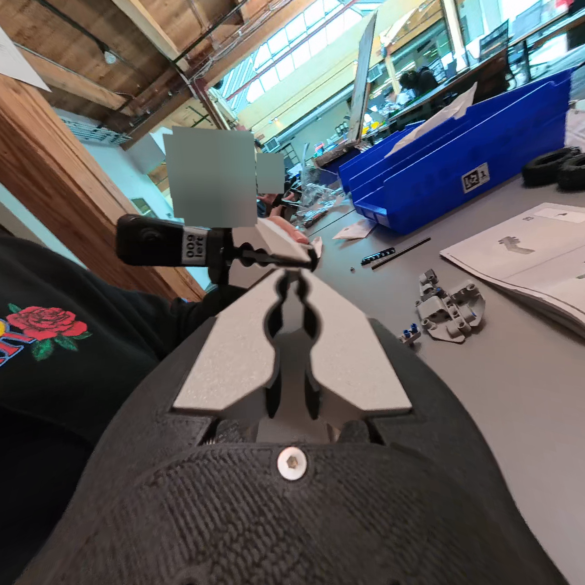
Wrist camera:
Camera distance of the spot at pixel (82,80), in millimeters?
Seen from the camera, the spot at pixel (82,80) lies at a depth of 3284 mm.
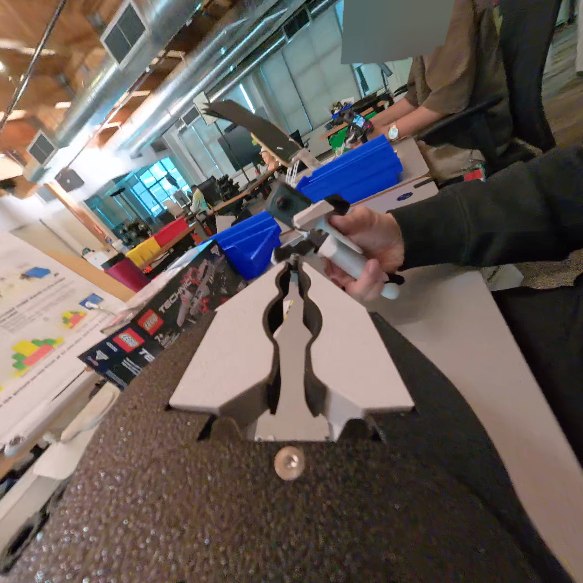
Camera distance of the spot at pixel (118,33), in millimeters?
Seen from the camera, the spot at pixel (118,33) lies at a depth of 2931 mm.
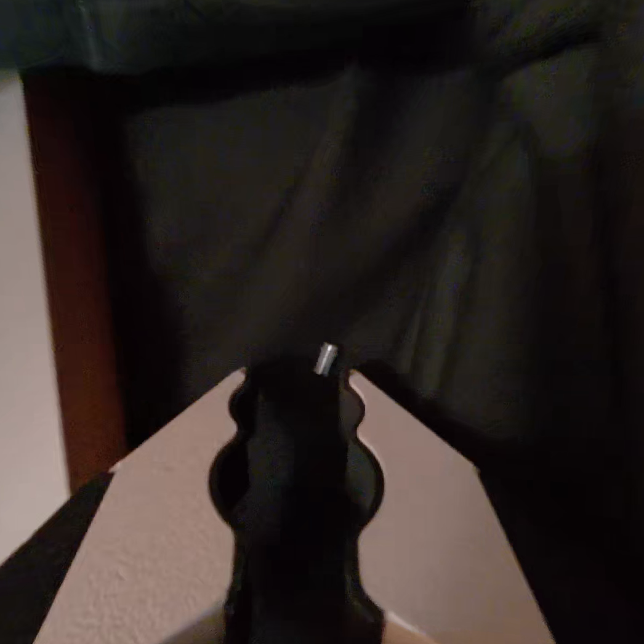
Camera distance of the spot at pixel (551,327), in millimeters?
Seen from the camera, the spot at pixel (551,327) lies at a depth of 128 mm.
